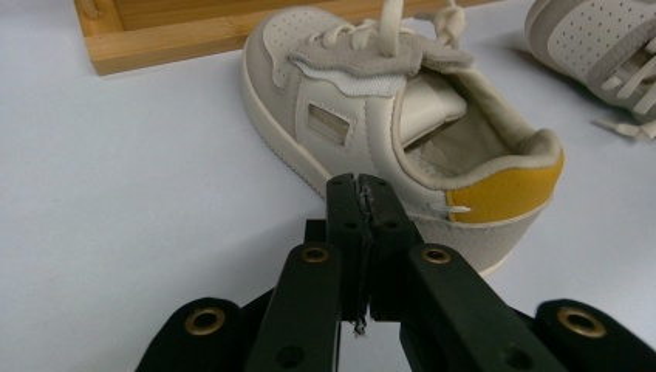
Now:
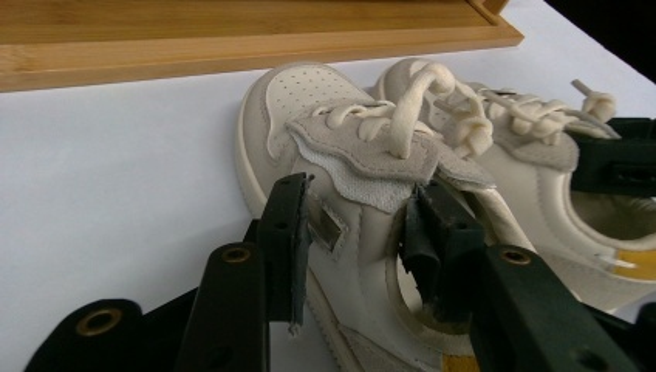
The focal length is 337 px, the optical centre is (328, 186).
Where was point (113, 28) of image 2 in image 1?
[276, 0]
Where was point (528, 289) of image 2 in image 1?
on the gripper
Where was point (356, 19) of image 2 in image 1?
out of view
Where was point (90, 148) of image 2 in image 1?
hidden
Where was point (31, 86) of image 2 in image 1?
[241, 46]
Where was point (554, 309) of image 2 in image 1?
on the gripper
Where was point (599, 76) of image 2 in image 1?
out of view
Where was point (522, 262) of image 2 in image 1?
on the gripper
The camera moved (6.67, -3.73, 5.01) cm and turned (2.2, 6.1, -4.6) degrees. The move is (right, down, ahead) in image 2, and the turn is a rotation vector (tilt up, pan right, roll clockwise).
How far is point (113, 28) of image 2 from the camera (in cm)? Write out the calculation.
Same point in image 1: (276, 0)
Lens distortion: small
Without the rotation = (276, 0) rotated by (-2.2, -6.1, 4.6) degrees = (255, 8)
Shift in x = 255 − 113 = 142 px
Pixels from centre = 255 − 328 = -73 px
Depth = (focal length × move right − pixels from centre × move ahead) ÷ shift = (337 × 6.67 − (-73) × 5.01) ÷ 142 = (2247.79 − (-365.73)) ÷ 142 = 2613.52 ÷ 142 = 18.4 cm
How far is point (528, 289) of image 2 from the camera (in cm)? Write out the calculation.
Same point in image 1: it moves with the camera, so can't triangulate
Depth ≈ 6.0 cm
